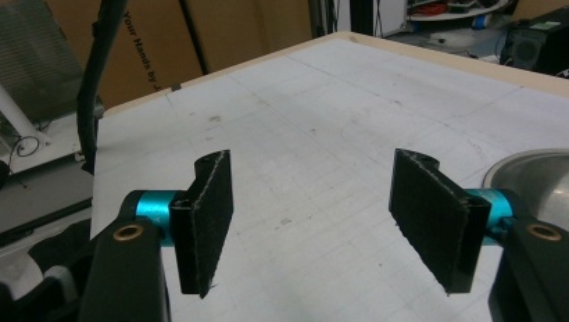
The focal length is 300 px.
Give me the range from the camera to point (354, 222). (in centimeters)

24.1cm

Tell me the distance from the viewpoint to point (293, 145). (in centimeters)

34.8cm

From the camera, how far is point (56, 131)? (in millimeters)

2160mm

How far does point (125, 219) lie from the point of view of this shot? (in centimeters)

7.0cm

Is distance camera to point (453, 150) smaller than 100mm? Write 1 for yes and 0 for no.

0

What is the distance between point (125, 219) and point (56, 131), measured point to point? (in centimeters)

265.9cm

